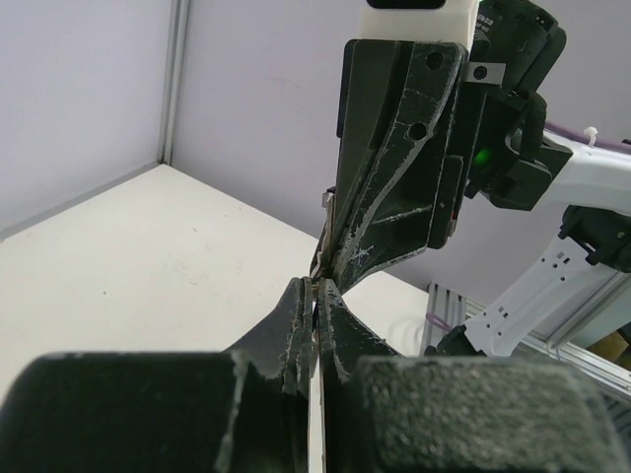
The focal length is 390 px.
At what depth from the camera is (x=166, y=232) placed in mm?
752

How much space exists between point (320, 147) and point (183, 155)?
0.361 m

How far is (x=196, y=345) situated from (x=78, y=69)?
0.499 m

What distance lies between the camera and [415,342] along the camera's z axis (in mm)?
731

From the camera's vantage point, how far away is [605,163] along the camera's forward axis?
1.103 feet

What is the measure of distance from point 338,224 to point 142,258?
607 mm

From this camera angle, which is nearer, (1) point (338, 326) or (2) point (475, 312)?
(1) point (338, 326)

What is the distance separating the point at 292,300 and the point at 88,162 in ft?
2.599

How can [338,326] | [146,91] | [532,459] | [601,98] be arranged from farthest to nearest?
[146,91], [601,98], [338,326], [532,459]

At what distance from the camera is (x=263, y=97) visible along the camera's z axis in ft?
2.707

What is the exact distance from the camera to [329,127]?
810mm

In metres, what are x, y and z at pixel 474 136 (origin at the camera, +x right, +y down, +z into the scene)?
(0.080, -0.052, 0.193)

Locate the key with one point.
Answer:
(324,202)

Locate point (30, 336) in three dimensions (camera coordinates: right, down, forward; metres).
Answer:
(-0.380, 0.128, 0.508)

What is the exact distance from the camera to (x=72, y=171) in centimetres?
72.7

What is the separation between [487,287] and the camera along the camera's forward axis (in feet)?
2.859

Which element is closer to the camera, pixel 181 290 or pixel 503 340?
pixel 503 340

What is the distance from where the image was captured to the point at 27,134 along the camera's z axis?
0.606 metres
